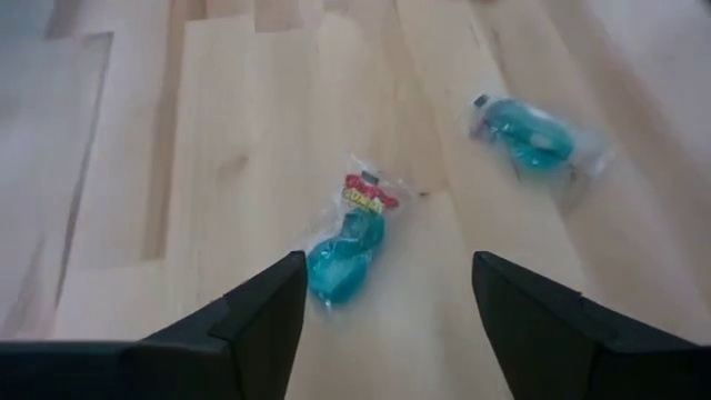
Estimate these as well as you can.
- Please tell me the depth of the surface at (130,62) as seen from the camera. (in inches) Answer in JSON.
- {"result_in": 8.3}
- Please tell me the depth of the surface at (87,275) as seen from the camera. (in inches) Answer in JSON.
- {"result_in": 6.1}
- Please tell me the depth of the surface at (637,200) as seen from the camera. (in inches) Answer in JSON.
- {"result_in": 6.4}
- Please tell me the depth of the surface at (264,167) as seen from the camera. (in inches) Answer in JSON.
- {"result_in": 7.0}
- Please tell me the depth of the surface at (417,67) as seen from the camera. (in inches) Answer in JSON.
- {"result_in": 7.9}
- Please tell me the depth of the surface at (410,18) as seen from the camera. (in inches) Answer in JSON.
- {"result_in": 8.6}
